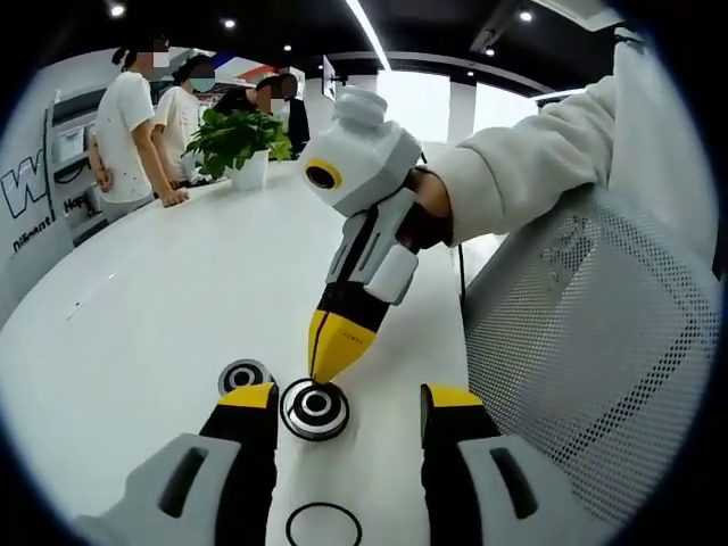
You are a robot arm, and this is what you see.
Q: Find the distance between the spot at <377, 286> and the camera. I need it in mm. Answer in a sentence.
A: The depth is 136mm.
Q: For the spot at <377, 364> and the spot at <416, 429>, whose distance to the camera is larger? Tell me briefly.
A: The spot at <377, 364>.
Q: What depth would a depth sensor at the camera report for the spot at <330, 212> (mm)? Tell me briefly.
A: Roughly 496mm.
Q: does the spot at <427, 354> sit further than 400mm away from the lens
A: Nope
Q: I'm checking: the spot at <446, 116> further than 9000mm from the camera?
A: Nope
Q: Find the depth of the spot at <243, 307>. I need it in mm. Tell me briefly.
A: Close to 240mm.
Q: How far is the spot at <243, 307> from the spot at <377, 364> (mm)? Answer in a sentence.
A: I'd say 154mm.
